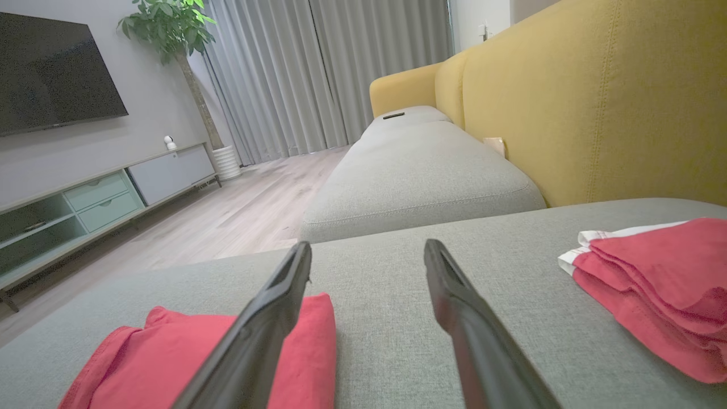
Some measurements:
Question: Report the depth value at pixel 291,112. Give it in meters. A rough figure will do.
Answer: 3.69 m

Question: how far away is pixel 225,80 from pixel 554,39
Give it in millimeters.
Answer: 4125 mm

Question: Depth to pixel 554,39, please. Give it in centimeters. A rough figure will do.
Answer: 51 cm

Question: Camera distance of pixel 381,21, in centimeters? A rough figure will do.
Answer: 313 cm

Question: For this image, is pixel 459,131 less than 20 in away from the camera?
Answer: No

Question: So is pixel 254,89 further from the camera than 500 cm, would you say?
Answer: No

